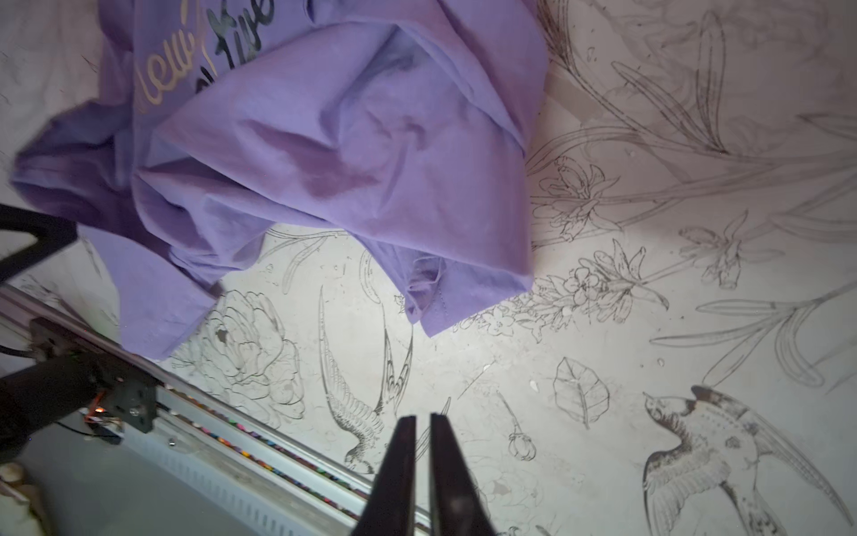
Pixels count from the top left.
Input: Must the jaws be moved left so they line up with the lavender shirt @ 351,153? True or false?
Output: True
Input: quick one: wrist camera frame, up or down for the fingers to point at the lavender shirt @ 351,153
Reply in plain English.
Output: Nudge it up.
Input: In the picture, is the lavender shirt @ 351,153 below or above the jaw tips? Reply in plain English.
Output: The lavender shirt @ 351,153 appears above the jaw tips in the picture.
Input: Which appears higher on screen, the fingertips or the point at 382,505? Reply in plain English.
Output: In the photo, the fingertips appear higher than the point at 382,505.
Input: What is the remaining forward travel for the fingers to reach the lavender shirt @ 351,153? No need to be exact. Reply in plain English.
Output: 127 mm.
